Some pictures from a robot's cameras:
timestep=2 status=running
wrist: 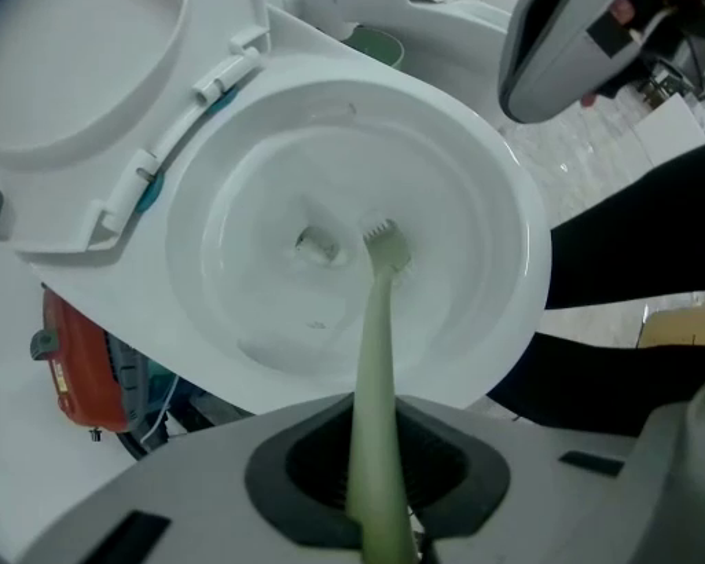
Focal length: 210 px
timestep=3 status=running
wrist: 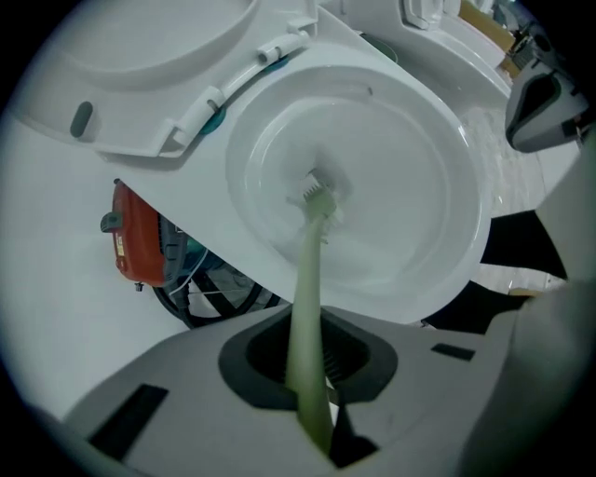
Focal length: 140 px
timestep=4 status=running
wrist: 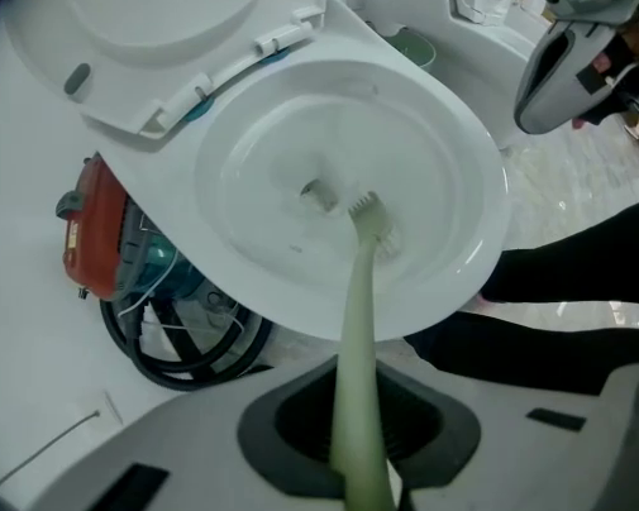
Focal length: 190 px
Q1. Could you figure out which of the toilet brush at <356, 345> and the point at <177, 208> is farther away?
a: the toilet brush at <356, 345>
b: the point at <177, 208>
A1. b

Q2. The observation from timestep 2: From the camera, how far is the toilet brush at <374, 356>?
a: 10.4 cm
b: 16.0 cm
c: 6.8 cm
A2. a

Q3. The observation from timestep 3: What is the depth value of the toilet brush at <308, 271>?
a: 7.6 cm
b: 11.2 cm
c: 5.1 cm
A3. b

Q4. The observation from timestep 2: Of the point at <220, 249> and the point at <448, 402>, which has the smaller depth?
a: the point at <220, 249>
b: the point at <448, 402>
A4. b

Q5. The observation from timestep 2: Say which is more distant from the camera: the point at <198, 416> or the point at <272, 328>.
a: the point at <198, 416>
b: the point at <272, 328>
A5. a

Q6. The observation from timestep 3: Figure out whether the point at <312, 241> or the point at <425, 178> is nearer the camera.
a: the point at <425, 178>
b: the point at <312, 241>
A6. b

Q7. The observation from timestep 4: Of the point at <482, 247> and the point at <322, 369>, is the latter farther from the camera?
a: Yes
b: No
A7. b

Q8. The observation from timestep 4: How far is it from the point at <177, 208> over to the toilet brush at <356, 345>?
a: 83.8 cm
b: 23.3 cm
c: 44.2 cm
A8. b

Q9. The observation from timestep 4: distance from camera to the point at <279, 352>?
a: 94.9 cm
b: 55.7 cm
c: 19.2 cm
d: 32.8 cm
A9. b

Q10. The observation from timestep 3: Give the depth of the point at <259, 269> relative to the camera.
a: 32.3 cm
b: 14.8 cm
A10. b

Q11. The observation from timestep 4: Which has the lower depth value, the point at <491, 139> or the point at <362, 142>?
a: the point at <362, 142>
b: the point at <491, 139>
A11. b

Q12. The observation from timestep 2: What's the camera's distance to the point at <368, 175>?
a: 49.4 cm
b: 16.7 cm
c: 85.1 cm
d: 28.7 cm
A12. d

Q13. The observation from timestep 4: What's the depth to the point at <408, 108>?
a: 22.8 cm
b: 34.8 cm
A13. a

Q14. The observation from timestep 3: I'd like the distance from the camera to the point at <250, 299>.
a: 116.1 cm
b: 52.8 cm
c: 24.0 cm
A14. b

